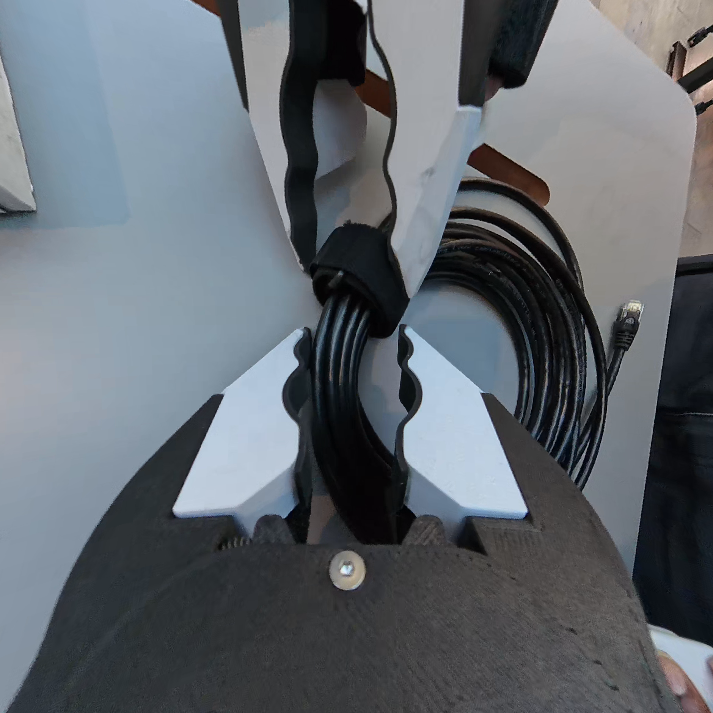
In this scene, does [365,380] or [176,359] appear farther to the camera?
[365,380]

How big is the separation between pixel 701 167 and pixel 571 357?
238.8 centimetres

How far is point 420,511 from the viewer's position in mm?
71

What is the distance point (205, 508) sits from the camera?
0.063 m

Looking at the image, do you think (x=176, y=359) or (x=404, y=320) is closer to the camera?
(x=176, y=359)

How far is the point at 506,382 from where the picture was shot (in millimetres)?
201

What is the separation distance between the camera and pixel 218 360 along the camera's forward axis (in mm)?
144

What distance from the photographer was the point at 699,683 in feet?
0.439

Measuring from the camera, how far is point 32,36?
0.124m

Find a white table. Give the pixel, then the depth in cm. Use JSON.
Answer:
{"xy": [111, 308], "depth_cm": 13.0}

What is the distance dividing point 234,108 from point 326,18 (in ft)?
0.227

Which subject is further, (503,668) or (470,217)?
(470,217)

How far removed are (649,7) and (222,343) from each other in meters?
2.606

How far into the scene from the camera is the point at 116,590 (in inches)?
2.02

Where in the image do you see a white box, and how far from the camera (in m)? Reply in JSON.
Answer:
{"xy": [8, 150], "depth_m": 0.113}

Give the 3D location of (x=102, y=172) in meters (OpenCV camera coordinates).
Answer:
(-0.108, -0.078, 0.131)

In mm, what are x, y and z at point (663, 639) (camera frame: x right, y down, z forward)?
(150, 138, 148)

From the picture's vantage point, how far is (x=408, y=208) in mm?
101

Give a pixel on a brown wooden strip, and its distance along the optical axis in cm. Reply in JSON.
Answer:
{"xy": [504, 174], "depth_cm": 20.5}

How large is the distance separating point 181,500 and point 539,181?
0.889ft

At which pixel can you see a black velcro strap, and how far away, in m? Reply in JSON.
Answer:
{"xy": [359, 269], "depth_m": 0.121}
